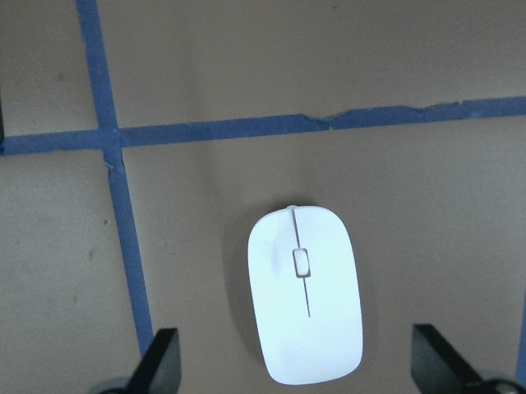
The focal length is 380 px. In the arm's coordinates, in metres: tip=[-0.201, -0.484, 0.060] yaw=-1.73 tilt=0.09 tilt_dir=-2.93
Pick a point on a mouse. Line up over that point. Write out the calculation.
Mouse: at (302, 267)
Going straight down, the gripper lands at: (284, 291)
Gap right in the image ≈ 0.009 m
Gap up in the image ≈ 0.013 m
Image right, in the arm's axes = (cos(yaw), sin(yaw)) = (cos(-1.73), sin(-1.73)) = (-0.159, -0.987)
Image up, in the arm's axes = (-sin(yaw), cos(yaw)) = (0.987, -0.159)
Move = gap right × image right + gap up × image up = 0.009 × (-0.159, -0.987) + 0.013 × (0.987, -0.159) = (0.011, -0.011) m
Goal = tip + move = (-0.201, -0.484) + (0.011, -0.011) = (-0.190, -0.495) m
Length of the move = √(0.011² + (-0.011)²) = 0.016 m
Already lined up (within 0.02 m)? 0.016 < 0.02, so yes
